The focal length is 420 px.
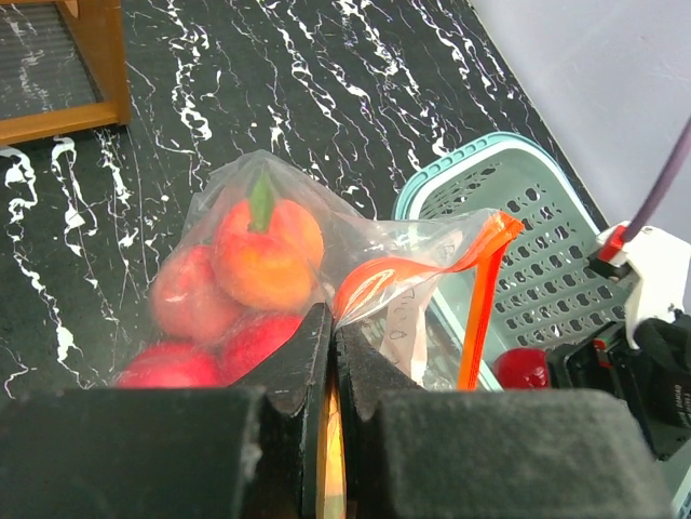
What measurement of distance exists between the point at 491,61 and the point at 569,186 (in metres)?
0.416

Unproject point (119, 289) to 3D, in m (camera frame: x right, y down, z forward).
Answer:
(-0.190, 0.023, 0.366)

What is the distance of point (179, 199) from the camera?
41.5 cm

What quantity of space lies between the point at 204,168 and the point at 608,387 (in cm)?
39.9

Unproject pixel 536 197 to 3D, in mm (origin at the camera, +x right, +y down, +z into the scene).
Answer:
(185, -61, 393)

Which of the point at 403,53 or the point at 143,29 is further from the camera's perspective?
the point at 403,53

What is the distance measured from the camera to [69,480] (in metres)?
0.030

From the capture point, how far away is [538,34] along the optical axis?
70.1 cm

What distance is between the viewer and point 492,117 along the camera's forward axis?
641 millimetres

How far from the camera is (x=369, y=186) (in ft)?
1.664

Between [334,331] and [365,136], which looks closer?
[334,331]

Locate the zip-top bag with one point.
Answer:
(409, 242)

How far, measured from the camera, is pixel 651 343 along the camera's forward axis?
266 mm

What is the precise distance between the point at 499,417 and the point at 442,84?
0.667m

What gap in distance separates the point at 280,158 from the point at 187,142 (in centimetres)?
9.9

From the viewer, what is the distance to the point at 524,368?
0.415 meters

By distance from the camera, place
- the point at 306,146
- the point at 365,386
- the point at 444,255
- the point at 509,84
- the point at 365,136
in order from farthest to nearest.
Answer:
the point at 509,84, the point at 365,136, the point at 306,146, the point at 444,255, the point at 365,386

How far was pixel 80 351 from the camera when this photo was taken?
33.9 cm
